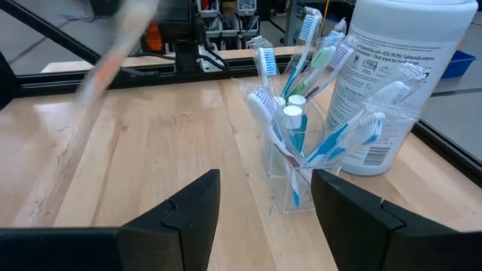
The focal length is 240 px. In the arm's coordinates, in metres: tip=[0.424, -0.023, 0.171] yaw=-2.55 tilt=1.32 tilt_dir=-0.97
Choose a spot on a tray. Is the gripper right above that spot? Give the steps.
Tray: at (297, 177)
Where the gripper would land: below the picture
Gap right in the picture ≈ 0.044 m
Gap up in the picture ≈ 0.107 m
Picture right, in the arm's axes = (cos(yaw), sin(yaw)) = (cos(-2.55), sin(-2.55)) = (-0.830, -0.558)
Picture up, in the arm's axes = (-sin(yaw), cos(yaw)) = (0.558, -0.830)
Move = gap right × picture right + gap up × picture up = 0.044 × (-0.830, -0.558) + 0.107 × (0.558, -0.830) = (0.023, -0.113) m
Goal = tip + move = (0.424, -0.023) + (0.023, -0.113) = (0.447, -0.136) m
Length of the move = √(0.023² + (-0.113)²) = 0.115 m
Lined up (within 0.02 m)? 0.115 ≥ 0.02, so no
